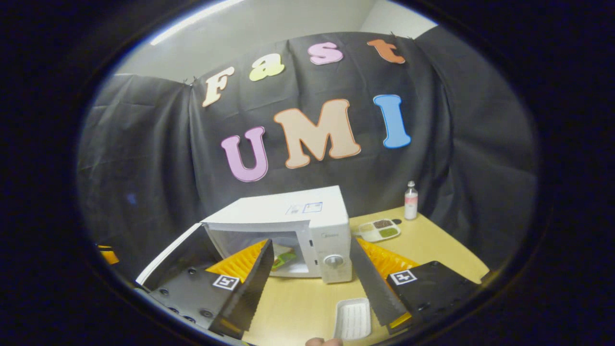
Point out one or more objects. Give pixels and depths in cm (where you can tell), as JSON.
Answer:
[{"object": "wall", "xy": [144, 158]}, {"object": "microwave", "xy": [293, 226], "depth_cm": 33.5}]

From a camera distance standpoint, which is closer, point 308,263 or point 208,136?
point 308,263

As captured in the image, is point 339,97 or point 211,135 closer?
point 339,97

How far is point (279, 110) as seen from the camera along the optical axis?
70.8 centimetres

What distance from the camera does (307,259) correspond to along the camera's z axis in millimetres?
353

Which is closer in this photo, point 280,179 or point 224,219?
point 224,219

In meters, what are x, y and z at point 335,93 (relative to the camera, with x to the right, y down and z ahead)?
(0.136, -0.466, 0.664)

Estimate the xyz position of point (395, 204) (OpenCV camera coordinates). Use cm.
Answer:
(48.1, 18.2, 74.7)

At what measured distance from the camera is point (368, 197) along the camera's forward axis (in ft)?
2.497

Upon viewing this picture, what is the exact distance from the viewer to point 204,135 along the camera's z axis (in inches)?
30.57

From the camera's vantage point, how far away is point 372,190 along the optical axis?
0.751 metres

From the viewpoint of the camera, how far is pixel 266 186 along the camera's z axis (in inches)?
31.28

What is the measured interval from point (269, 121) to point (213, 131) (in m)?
0.383

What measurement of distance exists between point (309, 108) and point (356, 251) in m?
0.733

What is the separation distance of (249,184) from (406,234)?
81.4cm

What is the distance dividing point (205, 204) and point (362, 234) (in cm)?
96.5

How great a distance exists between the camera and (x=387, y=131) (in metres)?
0.683

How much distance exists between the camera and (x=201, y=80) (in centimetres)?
71.8
